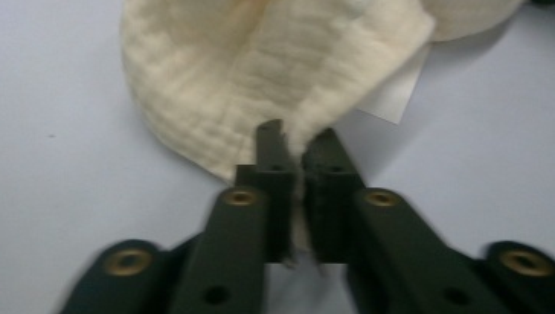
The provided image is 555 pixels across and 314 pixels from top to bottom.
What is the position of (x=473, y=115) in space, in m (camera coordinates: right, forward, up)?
(0.077, 0.131, 0.016)

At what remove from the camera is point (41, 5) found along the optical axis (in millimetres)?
154

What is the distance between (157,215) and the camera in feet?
0.355

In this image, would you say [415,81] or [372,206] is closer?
[372,206]

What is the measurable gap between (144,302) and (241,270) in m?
0.016

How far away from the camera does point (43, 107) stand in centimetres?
12.7

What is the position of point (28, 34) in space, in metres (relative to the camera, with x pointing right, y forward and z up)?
(-0.113, 0.146, 0.055)

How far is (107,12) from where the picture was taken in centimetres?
15.3

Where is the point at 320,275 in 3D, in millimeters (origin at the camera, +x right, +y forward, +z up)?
(13, 100, -36)

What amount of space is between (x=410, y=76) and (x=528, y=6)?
0.081 meters

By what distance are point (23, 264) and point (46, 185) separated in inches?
1.05

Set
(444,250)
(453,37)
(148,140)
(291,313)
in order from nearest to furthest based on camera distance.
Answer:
(444,250) < (291,313) < (148,140) < (453,37)

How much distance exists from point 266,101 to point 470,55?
0.322 feet

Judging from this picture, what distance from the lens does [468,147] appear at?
0.124 metres

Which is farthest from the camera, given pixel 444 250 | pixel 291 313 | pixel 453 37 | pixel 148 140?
pixel 453 37

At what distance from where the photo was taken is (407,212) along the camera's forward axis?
70mm

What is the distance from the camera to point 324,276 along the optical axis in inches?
3.91

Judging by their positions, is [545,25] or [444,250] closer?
[444,250]

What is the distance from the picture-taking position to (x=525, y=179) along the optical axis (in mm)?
118

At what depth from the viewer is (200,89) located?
0.359 feet

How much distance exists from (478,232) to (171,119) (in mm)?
106

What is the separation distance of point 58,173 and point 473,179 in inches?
5.77
